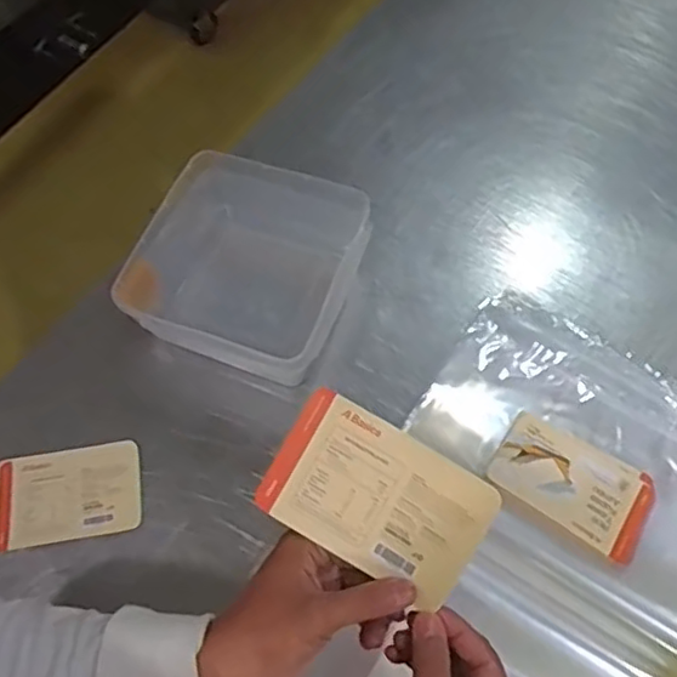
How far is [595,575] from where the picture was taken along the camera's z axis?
1.920 ft

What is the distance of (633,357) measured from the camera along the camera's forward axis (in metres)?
0.72

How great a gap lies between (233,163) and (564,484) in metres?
0.44

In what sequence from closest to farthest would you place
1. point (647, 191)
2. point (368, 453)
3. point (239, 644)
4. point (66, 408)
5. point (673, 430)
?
1. point (239, 644)
2. point (368, 453)
3. point (673, 430)
4. point (66, 408)
5. point (647, 191)

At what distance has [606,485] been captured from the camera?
629 mm

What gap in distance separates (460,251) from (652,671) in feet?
1.43

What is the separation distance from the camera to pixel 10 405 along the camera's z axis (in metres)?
0.72

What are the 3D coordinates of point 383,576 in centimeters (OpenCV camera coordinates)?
(2.7, 14.3, 42.7)

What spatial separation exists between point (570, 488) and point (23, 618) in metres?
0.44

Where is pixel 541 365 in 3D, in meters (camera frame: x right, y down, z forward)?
(0.196, 0.026, 0.692)

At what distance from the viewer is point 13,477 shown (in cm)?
65.5

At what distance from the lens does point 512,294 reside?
74.2 cm

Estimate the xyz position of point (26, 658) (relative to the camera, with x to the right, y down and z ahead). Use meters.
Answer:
(-0.177, 0.181, 0.404)

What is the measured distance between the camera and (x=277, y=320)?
710mm

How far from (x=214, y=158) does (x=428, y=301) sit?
267 mm

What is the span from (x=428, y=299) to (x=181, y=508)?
0.33m

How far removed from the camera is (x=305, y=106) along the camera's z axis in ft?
2.97

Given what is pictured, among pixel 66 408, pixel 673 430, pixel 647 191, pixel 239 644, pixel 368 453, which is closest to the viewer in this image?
pixel 239 644

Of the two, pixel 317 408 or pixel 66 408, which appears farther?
pixel 66 408

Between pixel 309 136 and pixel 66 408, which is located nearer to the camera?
pixel 66 408

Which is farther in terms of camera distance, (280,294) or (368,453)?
(280,294)

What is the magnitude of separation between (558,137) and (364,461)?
0.60m

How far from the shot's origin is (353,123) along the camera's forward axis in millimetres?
888
